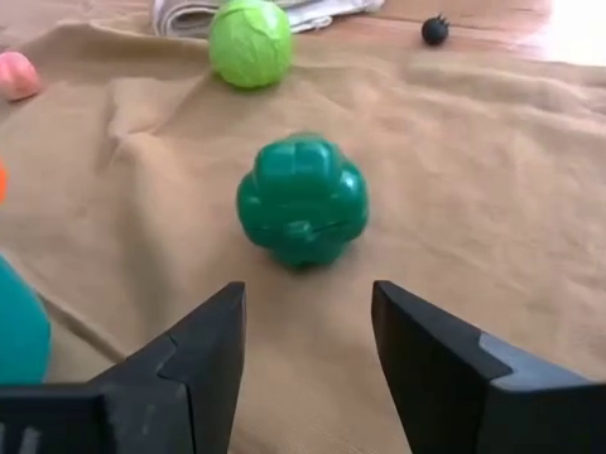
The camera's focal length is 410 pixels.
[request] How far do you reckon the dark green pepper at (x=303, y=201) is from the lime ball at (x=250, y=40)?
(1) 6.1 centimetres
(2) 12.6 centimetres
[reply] (2) 12.6 centimetres
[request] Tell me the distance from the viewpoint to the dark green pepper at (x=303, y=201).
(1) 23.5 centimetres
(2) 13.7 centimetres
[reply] (2) 13.7 centimetres
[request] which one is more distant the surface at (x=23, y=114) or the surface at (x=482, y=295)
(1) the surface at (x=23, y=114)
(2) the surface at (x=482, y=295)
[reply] (1) the surface at (x=23, y=114)
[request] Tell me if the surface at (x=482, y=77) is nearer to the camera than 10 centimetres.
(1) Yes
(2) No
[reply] (2) No
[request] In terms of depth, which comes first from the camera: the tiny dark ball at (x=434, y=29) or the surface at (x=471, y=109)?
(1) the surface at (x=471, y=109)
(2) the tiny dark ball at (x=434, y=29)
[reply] (1) the surface at (x=471, y=109)
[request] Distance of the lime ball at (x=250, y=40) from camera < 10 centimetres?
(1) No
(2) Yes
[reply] (1) No
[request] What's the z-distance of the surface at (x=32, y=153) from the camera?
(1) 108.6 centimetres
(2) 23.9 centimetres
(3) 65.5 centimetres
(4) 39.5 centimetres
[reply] (2) 23.9 centimetres
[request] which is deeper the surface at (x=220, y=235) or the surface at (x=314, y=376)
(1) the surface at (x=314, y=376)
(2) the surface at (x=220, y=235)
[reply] (2) the surface at (x=220, y=235)
